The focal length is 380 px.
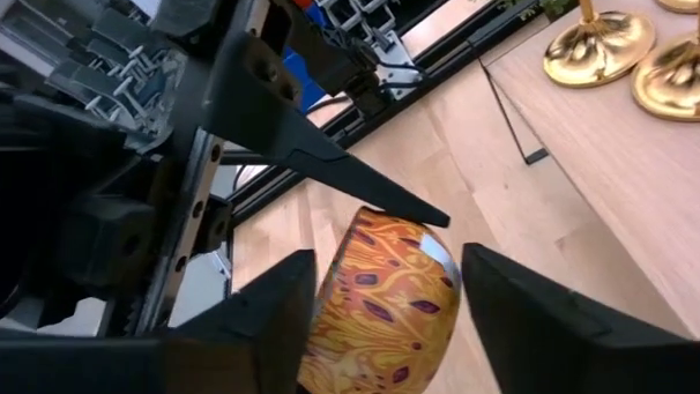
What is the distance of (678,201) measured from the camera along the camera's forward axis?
18.5 cm

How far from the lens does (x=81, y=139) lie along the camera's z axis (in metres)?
0.114

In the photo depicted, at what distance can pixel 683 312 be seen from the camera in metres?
0.166

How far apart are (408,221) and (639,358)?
0.078 m

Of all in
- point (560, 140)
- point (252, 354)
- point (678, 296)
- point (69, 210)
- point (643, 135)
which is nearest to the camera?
point (252, 354)

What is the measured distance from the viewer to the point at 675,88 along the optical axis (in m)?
0.212

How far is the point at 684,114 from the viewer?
0.202 metres

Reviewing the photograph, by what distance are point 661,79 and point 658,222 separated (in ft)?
0.312

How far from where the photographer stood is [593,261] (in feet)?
0.806

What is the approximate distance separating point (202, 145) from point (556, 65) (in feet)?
0.830

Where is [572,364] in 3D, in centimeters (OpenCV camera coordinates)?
(3.6, 2.7, 6.0)

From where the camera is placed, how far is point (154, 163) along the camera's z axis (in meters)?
0.126

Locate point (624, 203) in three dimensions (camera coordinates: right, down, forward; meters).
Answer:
(0.148, 0.004, 0.198)

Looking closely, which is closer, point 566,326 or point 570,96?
point 566,326

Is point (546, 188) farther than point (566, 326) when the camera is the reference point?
Yes

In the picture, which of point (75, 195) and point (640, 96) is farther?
point (640, 96)

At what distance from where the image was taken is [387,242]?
11.1 cm

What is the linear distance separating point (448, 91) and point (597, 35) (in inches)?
6.92

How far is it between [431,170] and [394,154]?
0.195 ft

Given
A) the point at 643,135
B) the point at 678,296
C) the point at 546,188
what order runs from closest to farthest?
the point at 678,296 → the point at 643,135 → the point at 546,188

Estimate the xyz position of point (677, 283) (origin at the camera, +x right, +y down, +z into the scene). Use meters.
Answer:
(0.152, 0.040, 0.171)

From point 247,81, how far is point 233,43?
0.045ft

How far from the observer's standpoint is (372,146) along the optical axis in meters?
0.455
